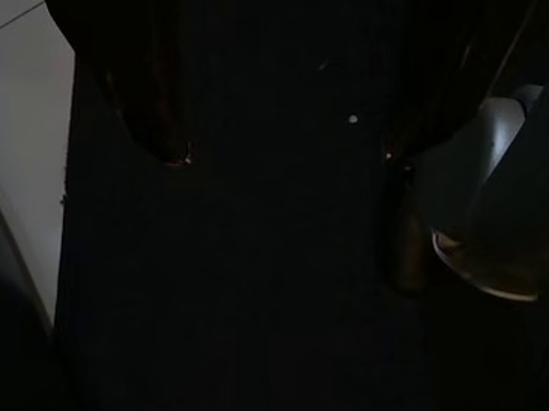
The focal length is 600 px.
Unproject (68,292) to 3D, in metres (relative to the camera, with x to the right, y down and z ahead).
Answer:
(-0.223, 0.094, 0.629)

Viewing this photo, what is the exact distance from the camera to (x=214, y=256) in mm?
632

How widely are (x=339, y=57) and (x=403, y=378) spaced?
35.1 cm

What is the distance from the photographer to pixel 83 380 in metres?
0.60

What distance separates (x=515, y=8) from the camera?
7.1 centimetres

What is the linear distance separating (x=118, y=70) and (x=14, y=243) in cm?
65.4

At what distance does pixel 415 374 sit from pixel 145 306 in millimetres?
285

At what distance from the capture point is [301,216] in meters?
0.64

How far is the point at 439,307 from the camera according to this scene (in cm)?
60.3

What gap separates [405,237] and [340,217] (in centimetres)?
7.0

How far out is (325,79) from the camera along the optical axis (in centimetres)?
67.0

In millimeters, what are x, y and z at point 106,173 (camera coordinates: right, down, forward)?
(-190, -36, 662)

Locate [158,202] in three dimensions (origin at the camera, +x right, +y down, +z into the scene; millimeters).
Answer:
(-127, -3, 649)

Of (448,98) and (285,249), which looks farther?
(285,249)

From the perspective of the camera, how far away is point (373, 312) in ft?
2.01

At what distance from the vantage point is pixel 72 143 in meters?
0.68

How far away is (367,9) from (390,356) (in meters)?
0.38

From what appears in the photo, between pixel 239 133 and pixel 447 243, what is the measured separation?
25.7cm

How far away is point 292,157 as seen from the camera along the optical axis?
653mm

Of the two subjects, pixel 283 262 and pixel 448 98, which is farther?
pixel 283 262
